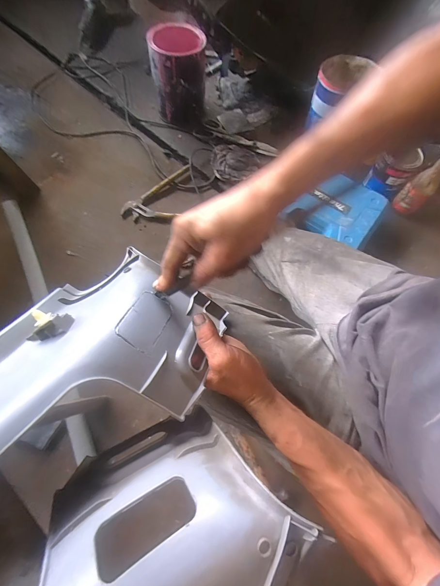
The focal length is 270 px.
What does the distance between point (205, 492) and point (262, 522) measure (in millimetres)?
45

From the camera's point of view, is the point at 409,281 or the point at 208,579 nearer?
the point at 208,579

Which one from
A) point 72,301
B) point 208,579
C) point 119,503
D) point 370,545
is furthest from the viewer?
point 72,301

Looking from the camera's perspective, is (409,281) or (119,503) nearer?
(119,503)

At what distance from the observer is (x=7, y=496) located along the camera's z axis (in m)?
0.215

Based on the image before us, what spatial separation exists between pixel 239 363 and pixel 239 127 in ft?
2.843

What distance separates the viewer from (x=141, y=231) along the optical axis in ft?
2.456

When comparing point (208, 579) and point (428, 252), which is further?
point (428, 252)

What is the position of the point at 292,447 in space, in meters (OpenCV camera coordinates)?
(0.072, 0.155, 0.271)

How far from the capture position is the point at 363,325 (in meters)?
0.373

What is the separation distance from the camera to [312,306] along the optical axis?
17.37 inches

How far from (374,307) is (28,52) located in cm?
142.6

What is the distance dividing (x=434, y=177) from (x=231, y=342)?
2.351ft

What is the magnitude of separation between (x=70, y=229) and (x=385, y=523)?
2.775 feet

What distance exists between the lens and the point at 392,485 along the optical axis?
27.1 centimetres

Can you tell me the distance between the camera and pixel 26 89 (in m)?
0.939

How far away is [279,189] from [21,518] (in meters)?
0.333

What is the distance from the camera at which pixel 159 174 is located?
82.3 cm

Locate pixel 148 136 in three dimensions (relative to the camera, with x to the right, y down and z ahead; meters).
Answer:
(-0.229, -0.503, 0.871)

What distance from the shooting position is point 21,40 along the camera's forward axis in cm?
100.0

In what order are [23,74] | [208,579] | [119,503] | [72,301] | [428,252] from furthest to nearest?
[23,74] → [428,252] → [72,301] → [119,503] → [208,579]

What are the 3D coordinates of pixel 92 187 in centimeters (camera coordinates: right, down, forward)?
(-37.1, -30.8, 79.0)

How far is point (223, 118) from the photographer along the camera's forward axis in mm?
898
